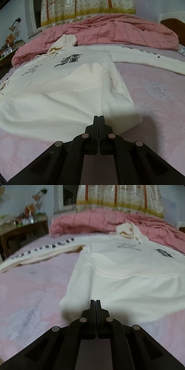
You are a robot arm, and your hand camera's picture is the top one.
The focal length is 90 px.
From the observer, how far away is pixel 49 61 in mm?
411

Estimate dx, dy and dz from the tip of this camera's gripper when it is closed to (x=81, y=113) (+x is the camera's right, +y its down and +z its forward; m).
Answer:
(-0.028, -0.011, 0.002)

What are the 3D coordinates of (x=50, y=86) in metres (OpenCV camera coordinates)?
(-0.101, -0.015, 0.195)

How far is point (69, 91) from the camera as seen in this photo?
0.169m

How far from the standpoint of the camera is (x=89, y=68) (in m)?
0.199

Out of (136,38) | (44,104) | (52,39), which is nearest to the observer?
(44,104)

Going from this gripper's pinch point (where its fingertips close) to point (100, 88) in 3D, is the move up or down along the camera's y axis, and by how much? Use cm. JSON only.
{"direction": "up", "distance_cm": 4.8}

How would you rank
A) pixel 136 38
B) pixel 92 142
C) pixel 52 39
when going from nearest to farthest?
1. pixel 92 142
2. pixel 136 38
3. pixel 52 39

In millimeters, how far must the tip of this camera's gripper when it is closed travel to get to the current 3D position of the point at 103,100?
29

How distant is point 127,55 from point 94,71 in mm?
170

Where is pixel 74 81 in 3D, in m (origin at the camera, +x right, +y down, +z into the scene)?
(-0.040, -0.025, 0.191)

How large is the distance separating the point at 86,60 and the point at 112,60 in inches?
3.97

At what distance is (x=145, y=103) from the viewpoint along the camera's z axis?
13.3 centimetres

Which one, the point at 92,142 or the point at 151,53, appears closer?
the point at 92,142

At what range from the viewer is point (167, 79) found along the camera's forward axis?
0.588 feet

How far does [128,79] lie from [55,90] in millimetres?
171

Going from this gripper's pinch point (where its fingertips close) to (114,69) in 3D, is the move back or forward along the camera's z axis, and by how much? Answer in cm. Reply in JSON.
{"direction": "forward", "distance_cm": 7.0}

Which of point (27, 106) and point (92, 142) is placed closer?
point (92, 142)

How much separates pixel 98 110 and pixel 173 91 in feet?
0.617

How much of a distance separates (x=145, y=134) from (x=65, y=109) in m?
0.126

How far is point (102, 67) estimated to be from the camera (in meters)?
0.196

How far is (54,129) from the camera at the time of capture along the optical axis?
4.42 inches

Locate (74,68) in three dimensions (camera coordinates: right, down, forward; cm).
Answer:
(-5.6, -7.3, 26.1)

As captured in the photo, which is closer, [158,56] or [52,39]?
[158,56]

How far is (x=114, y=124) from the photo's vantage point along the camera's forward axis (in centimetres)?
10.4

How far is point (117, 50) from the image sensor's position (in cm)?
32.5

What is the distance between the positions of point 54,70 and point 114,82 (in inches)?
8.91
